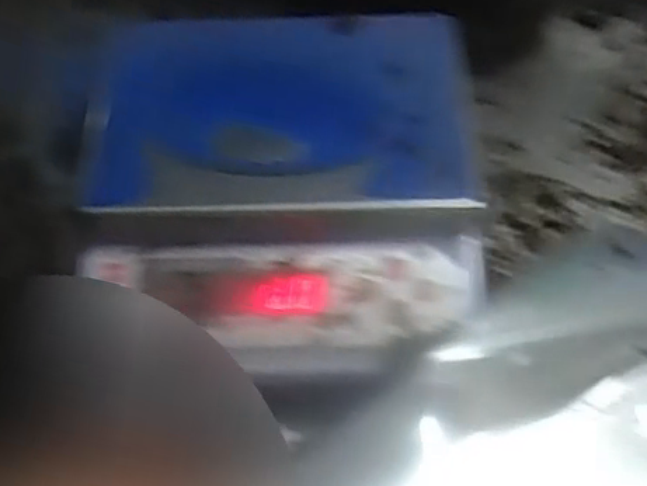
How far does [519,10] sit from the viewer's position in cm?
78.4

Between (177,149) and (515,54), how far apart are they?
381 millimetres

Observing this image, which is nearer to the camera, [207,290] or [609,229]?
[207,290]

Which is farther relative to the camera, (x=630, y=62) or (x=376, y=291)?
(x=630, y=62)

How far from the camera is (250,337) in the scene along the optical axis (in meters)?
0.557

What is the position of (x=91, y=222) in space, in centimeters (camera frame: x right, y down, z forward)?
(-16.5, -1.4, 58.6)

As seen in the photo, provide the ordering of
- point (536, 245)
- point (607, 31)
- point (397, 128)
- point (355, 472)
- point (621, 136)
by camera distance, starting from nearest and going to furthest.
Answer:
point (355, 472) → point (397, 128) → point (536, 245) → point (621, 136) → point (607, 31)

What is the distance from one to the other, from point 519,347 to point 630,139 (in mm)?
281

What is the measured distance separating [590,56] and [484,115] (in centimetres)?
13.8

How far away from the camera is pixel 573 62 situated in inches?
31.95

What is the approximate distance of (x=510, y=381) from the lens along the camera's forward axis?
55.9 cm

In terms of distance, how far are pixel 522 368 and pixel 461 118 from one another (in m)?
0.183

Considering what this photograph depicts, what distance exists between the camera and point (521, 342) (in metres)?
0.561

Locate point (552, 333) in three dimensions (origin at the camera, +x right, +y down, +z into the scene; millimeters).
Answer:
(155, 61, 565)

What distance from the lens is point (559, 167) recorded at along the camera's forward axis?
0.729 meters

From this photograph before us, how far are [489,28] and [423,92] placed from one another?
0.193 metres

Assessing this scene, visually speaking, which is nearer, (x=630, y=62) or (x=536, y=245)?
(x=536, y=245)

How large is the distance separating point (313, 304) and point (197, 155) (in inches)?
5.30

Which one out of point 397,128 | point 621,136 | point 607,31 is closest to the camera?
point 397,128

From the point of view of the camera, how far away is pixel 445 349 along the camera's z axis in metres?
0.556

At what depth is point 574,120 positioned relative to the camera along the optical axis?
765mm

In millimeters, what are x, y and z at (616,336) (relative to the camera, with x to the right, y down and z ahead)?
(200, 64, 570)

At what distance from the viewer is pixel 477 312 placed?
0.566m
